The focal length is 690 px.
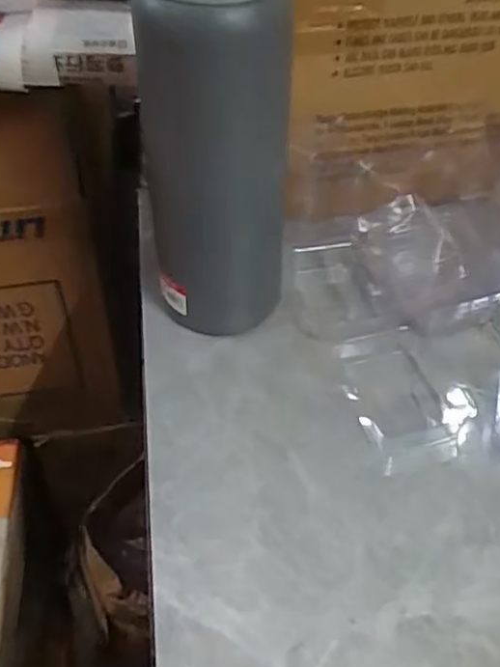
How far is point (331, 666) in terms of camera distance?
12.52 inches

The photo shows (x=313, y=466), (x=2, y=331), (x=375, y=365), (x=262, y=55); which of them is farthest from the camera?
(x=2, y=331)

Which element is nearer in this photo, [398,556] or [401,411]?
[398,556]

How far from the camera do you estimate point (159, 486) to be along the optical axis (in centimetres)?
38.2

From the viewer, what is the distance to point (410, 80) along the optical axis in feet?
1.57

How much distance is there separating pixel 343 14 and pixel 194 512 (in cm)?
32.0

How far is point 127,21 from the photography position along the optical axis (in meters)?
0.42

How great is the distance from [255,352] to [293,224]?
0.508 feet

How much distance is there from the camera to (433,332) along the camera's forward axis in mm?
452

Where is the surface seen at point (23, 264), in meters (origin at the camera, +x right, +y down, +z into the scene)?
(-0.203, -0.063, 0.621)

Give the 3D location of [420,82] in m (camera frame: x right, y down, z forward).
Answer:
(0.122, -0.180, 0.481)

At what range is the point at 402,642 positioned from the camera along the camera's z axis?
12.79 inches

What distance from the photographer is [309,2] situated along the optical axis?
16.79 inches

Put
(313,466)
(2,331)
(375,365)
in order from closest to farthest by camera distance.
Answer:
1. (313,466)
2. (375,365)
3. (2,331)

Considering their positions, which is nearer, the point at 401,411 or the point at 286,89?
the point at 286,89

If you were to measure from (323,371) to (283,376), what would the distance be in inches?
1.02

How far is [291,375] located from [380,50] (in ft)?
0.76

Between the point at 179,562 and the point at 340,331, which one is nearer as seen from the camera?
the point at 179,562

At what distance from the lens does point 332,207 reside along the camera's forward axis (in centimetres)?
55.6

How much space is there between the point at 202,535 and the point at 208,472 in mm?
37

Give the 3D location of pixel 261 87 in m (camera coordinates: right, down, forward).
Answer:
(0.006, -0.130, 0.356)

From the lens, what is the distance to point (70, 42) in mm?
412

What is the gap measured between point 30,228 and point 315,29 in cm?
29.8
